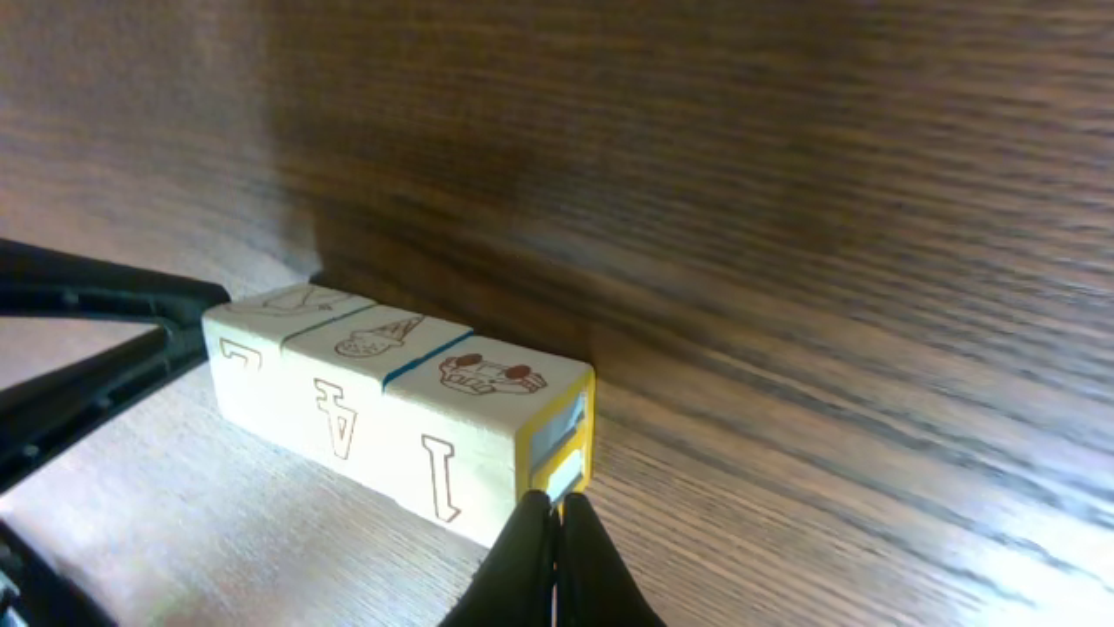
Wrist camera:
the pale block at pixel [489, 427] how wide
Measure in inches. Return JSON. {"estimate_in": 1.7}
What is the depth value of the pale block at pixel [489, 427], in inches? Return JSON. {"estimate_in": 3.8}
